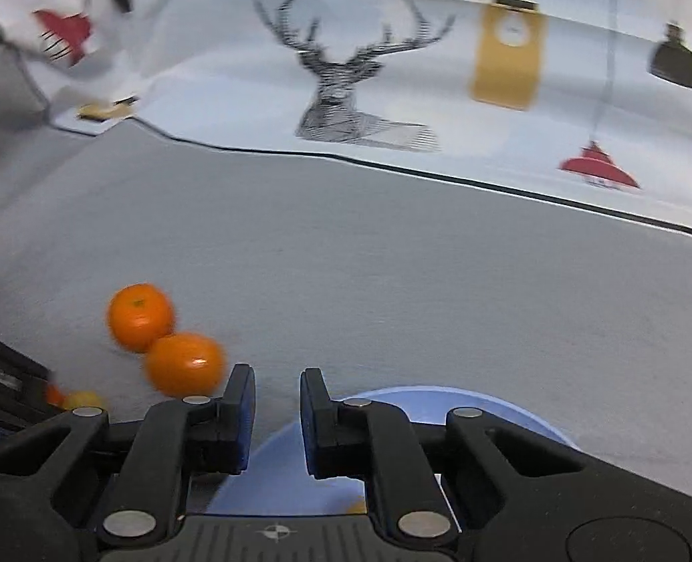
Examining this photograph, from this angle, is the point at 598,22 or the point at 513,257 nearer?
the point at 513,257

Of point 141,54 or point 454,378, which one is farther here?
point 141,54

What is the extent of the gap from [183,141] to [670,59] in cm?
47.3

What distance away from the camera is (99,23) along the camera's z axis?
41.3cm

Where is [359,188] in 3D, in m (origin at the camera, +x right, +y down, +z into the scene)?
(0.011, -0.070, 0.377)

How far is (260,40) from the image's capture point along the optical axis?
46.9cm

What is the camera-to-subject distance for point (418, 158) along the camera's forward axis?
40.8 cm

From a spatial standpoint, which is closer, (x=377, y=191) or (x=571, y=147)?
(x=377, y=191)

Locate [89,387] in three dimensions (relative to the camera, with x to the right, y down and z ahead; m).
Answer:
(-0.143, 0.062, 0.252)

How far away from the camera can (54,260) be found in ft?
1.015

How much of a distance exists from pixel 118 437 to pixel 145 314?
7.32 inches

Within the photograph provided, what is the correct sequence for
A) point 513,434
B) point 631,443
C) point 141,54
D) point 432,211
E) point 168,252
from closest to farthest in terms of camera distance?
1. point 513,434
2. point 631,443
3. point 168,252
4. point 432,211
5. point 141,54

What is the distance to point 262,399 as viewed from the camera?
0.857 ft

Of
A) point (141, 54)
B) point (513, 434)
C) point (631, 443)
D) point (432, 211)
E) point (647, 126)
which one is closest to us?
point (513, 434)

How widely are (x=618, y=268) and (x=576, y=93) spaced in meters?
0.188

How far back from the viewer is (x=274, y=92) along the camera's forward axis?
46.7 centimetres

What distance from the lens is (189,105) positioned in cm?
43.3

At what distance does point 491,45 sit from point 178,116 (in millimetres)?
302

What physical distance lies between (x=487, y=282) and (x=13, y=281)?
32.6 centimetres

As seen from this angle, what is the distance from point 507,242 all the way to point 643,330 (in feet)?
0.387

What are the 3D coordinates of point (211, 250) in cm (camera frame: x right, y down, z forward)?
(-9.0, -2.1, 32.8)

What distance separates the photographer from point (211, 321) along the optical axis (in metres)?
0.292

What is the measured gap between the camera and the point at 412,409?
0.241 m
